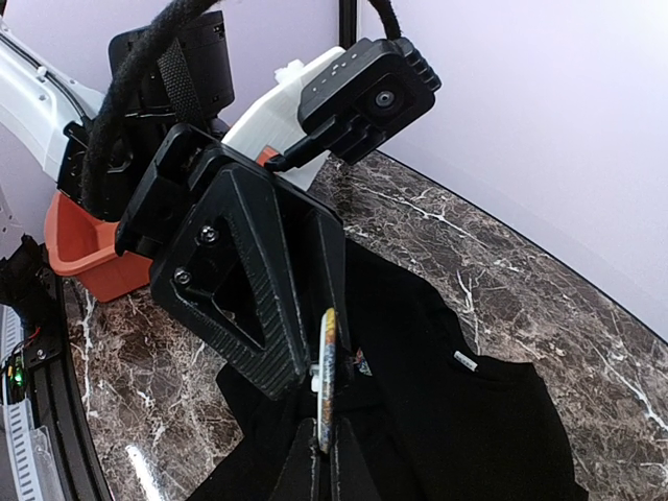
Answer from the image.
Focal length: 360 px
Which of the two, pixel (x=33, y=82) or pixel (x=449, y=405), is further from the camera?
Pixel (x=449, y=405).

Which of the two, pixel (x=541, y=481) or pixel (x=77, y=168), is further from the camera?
Pixel (x=541, y=481).

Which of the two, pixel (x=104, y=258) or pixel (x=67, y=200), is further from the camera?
Pixel (x=67, y=200).

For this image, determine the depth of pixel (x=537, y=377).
35cm.

